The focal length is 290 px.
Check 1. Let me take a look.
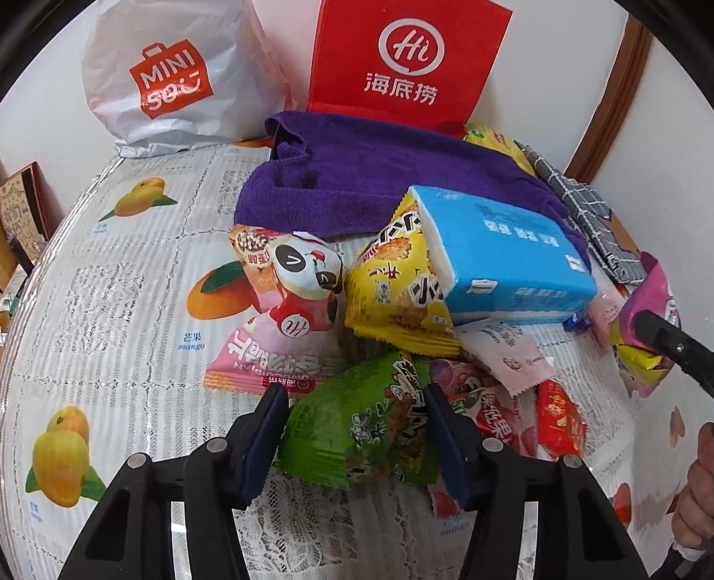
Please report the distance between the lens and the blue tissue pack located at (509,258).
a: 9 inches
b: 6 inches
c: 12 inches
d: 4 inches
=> b
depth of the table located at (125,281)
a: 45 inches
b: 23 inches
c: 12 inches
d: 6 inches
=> d
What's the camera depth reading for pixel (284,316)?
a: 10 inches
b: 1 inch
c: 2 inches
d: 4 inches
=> d
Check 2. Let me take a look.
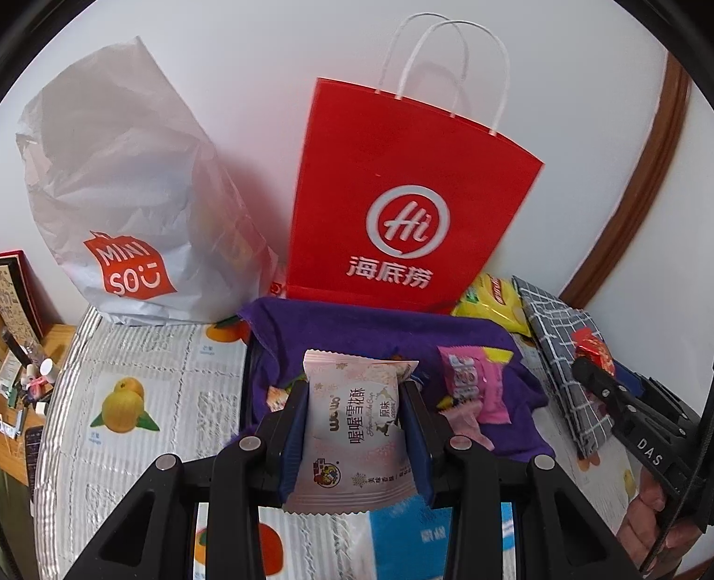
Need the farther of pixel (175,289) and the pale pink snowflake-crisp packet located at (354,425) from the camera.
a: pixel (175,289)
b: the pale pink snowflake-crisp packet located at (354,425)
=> a
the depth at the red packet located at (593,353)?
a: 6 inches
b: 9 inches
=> a
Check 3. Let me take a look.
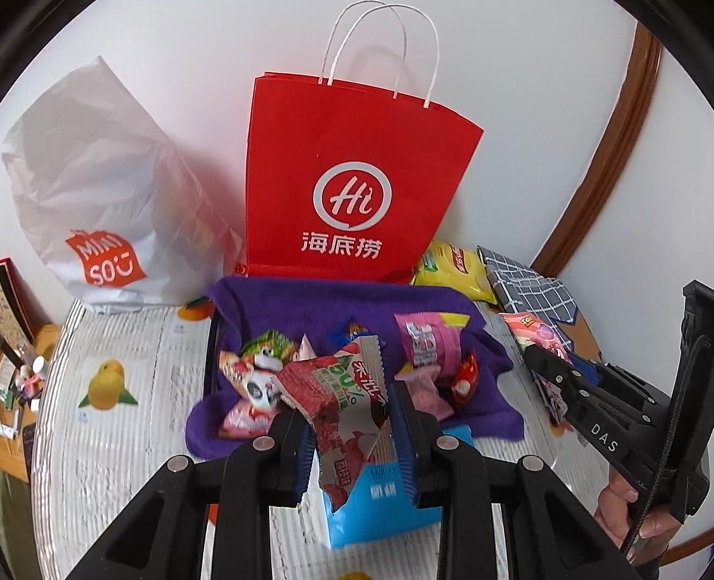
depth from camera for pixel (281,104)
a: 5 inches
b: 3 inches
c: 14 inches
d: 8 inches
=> d
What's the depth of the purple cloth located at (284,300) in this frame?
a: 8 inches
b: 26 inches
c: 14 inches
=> c
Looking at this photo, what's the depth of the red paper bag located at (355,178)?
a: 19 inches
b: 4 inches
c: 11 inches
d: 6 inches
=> c
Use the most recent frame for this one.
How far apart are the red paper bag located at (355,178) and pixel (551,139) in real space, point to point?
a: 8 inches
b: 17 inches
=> b
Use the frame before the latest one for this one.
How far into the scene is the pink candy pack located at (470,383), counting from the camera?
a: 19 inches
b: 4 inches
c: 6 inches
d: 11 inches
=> d
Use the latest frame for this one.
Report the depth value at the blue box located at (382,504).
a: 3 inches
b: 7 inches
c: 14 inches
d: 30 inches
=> b
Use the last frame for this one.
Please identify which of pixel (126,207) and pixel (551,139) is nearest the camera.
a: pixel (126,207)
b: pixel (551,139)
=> a
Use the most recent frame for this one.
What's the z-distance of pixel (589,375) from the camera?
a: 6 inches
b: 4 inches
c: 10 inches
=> a
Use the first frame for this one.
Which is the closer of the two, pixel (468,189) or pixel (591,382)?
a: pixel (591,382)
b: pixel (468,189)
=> a
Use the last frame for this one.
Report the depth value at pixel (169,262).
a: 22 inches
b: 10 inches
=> b
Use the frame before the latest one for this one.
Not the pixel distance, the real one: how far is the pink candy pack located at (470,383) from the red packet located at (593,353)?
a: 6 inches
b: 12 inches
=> a
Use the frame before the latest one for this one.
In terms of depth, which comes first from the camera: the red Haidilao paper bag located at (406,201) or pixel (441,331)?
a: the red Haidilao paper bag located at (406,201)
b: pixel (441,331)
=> a
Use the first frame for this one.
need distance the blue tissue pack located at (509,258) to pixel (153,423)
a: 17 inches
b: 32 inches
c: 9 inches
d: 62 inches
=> c
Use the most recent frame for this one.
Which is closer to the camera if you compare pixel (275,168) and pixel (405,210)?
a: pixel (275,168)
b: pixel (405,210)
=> a
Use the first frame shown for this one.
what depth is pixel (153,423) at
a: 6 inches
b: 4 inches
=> b
